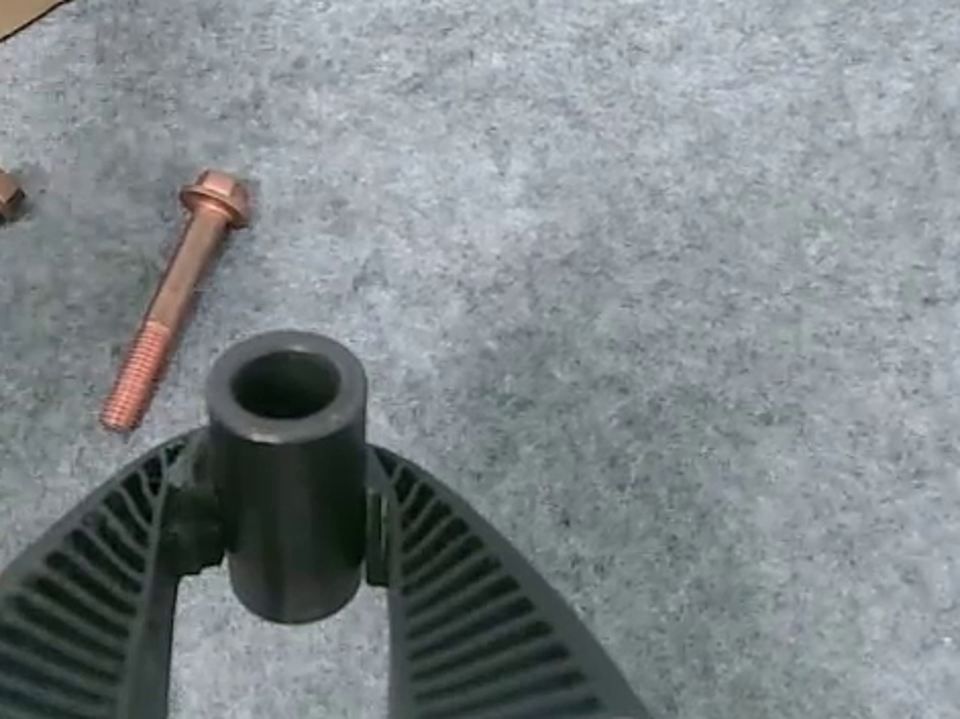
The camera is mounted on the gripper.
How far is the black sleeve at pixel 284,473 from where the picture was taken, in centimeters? 10.9 centimeters
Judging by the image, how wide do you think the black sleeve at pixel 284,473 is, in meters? 0.019 meters
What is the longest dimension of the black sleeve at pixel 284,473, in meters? 0.040 meters
